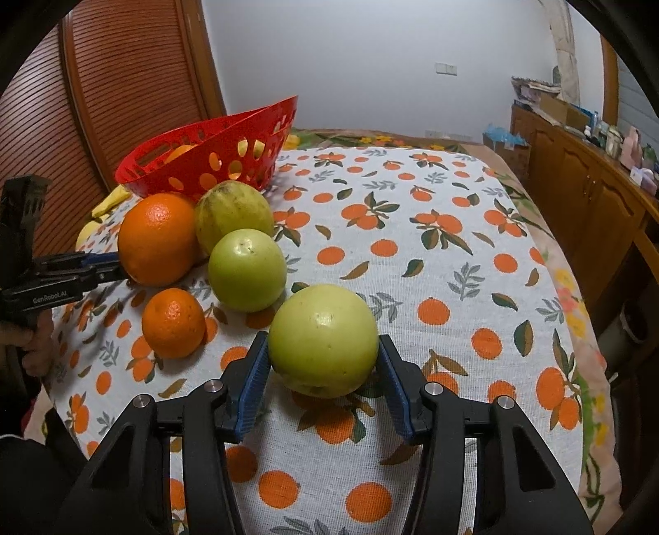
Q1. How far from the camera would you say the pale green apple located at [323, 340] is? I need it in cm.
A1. 9.7

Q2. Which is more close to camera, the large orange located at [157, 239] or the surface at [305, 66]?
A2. large orange located at [157, 239]

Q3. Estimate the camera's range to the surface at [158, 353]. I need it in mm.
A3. 129

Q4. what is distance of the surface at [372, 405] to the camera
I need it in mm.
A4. 113

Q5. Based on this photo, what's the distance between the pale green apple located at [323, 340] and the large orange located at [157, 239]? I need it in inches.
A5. 5.6

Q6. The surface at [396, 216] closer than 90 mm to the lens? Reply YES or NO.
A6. NO.

